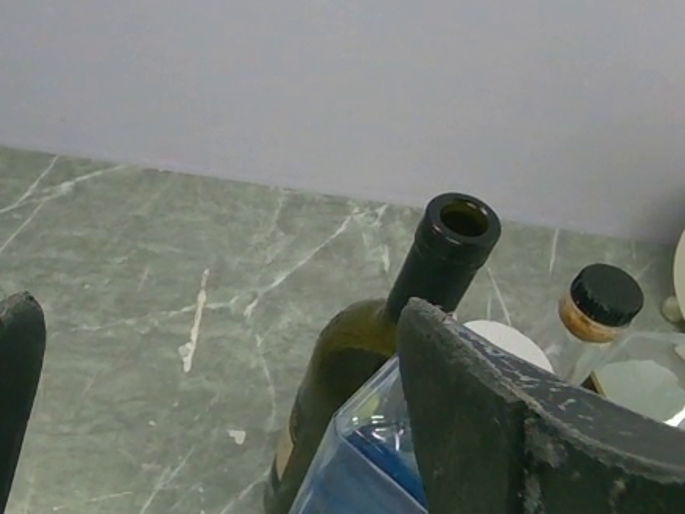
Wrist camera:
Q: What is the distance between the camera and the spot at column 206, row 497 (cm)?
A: 46.3
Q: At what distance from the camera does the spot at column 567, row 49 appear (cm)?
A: 58.9
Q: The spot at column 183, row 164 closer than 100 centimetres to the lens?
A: Yes
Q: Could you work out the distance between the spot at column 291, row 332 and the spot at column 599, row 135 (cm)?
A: 33.7
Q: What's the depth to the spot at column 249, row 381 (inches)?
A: 20.9
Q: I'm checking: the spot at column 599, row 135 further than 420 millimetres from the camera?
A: Yes
